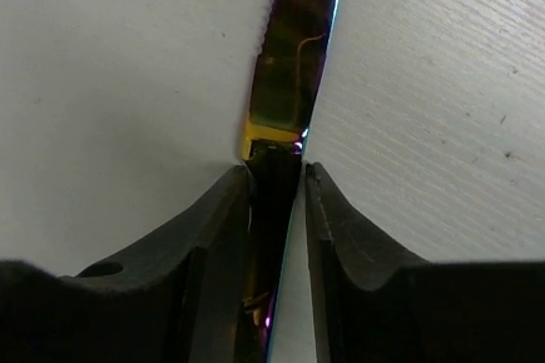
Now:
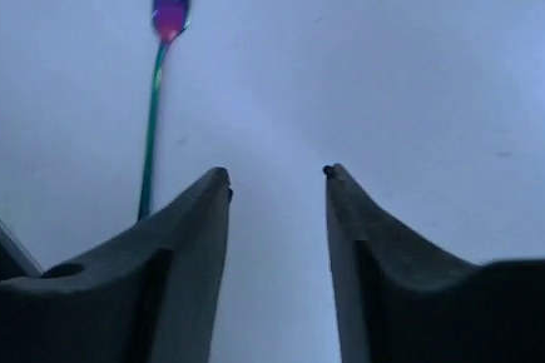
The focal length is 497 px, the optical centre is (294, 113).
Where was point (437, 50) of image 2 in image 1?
[392, 8]
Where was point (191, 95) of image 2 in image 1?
out of view
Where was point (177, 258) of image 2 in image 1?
on the gripper
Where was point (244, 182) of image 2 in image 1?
hidden
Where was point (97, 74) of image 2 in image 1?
out of view
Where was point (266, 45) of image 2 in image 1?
[99, 41]
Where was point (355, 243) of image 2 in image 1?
on the gripper
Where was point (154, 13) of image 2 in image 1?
out of view
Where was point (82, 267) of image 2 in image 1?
on the gripper
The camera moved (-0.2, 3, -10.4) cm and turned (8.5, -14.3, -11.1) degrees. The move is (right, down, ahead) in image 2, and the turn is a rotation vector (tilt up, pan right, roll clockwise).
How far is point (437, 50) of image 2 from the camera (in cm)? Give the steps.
Same point in image 1: (392, 8)
Lens distortion: small
Without the rotation = (392, 8) rotated by (-8.5, 14.3, 11.1) degrees = (540, 112)
Disparity in x = 540 - 437 = 103 px
Pixels from centre = 540 - 294 = 246 px
Depth = (focal length · move right - pixels from centre · move ahead) / disparity = (497 · (-0.2) - 246 · (-10.4)) / 103 = (-99.4 - (-2558.4)) / 103 = 2459 / 103 = 23.9 cm
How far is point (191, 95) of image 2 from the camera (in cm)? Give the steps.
Same point in image 1: out of view, so can't triangulate
Estimated depth ≈ 27.4 cm
